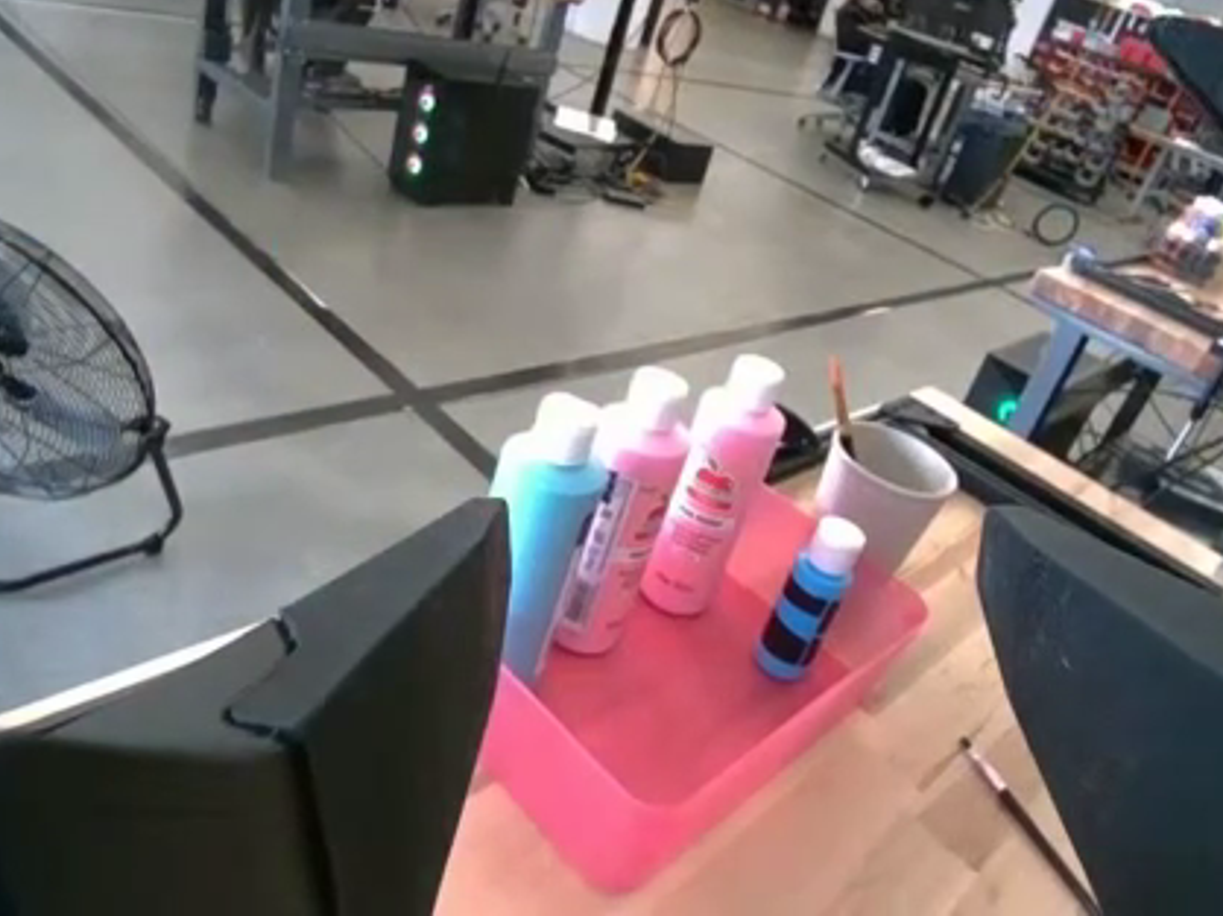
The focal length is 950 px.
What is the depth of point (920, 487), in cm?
62.8
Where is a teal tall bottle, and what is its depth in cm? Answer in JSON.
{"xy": [551, 478], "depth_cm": 41.5}
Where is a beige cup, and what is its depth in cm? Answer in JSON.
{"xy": [890, 490], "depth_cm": 57.1}
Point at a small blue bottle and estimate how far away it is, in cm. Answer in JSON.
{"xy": [817, 583], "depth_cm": 52.2}
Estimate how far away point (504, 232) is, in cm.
361.6
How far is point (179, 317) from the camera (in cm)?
239.0
